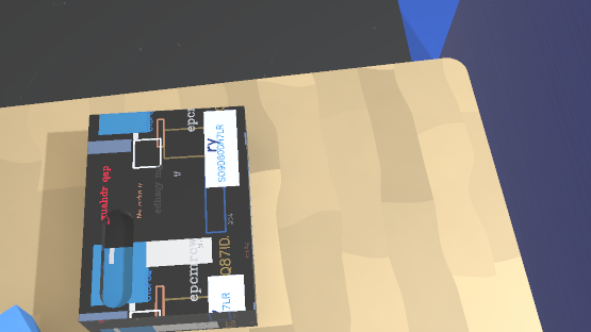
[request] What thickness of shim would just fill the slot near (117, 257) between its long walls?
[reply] 2.2 cm
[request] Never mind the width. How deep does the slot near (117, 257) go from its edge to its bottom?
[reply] 0.9 cm
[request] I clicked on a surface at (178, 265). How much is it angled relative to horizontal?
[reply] 0 deg
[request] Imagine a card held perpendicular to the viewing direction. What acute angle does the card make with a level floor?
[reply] 26 deg
